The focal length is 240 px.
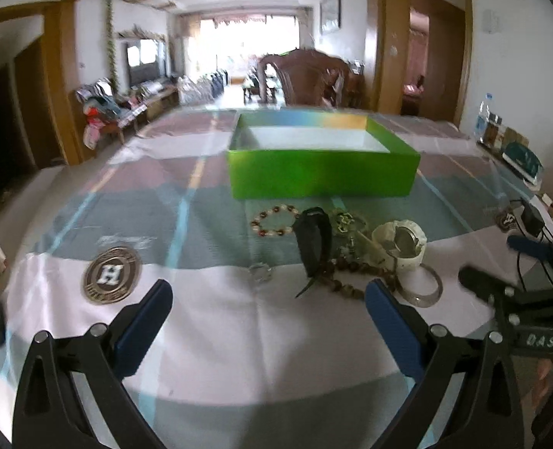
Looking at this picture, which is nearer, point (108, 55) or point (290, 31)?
point (108, 55)

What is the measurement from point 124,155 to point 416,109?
4.100 metres

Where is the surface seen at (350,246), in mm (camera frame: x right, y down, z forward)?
(82, 25, 254)

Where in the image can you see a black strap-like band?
(312, 246)

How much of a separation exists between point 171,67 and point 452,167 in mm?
6033

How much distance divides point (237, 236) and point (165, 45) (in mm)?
5862

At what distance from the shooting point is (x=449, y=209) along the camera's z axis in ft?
1.039

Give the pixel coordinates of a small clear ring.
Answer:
(262, 271)

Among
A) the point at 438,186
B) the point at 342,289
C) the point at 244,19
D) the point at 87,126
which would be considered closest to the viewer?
the point at 342,289

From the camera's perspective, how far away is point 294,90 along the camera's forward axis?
0.989 metres

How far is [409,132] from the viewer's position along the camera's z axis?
619 mm

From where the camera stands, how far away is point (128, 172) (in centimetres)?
38.3

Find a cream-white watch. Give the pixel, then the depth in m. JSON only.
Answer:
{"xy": [400, 246], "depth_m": 0.229}

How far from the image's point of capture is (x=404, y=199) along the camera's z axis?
332 mm

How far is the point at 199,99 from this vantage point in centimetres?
416.2

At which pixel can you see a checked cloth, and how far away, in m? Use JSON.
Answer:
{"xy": [229, 353], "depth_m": 0.164}

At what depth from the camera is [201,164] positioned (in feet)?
1.311

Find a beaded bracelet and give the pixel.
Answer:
[274,222]

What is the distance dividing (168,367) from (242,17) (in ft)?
20.797

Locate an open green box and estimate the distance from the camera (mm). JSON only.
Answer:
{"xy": [323, 173], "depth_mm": 298}

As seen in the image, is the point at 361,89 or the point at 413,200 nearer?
the point at 413,200

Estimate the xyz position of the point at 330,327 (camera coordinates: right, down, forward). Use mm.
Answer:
(46, 88, 184)

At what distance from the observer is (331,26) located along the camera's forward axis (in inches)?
115.25
